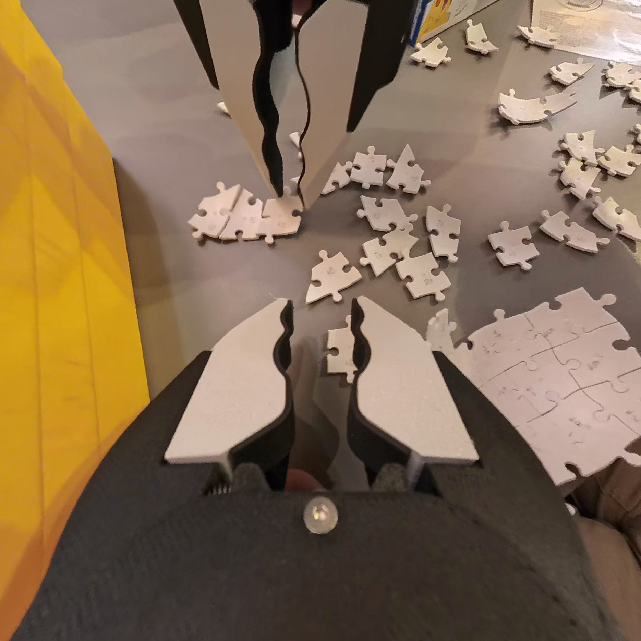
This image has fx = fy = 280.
**Question:** What is the depth value of pixel column 639, row 572 (centimetres)? Roughly is fine.
**Answer:** Depth: 19 cm.

**Question:** Report the point-to-point distance between pixel column 184, row 179 and pixel column 373, row 294. [centimetres] Roughly is fine.
**Answer:** Best guess: 16 cm.

**Question:** Could you figure out which of pixel column 540, row 145 and pixel column 373, row 294 is farther away?
**Answer:** The more distant is pixel column 540, row 145.

**Question:** Need depth of pixel column 12, row 424 from the camera. [centimetres] Roughly is fine.
**Answer:** It's roughly 7 cm from the lens.

